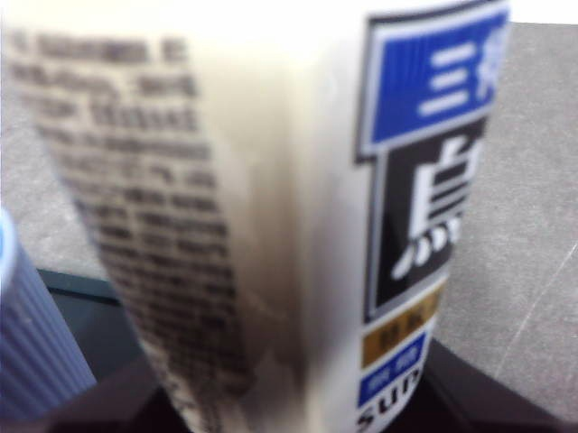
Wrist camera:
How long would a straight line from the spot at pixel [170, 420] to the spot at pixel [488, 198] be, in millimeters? approx. 240 millimeters
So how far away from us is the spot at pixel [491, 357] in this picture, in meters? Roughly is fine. approx. 0.19 meters
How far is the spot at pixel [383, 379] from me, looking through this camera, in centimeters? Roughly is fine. approx. 7 centimeters
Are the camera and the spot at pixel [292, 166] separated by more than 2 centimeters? yes
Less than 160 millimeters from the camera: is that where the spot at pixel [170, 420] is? yes
